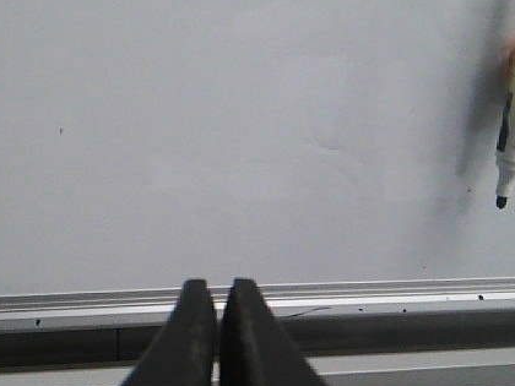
**What's the approach distance from the fingertips to the whiteboard @ (x=102, y=86)?**
16.0cm

**need to line up on the whiteboard @ (x=102, y=86), how much each way**
4.9cm left, then 0.6cm up

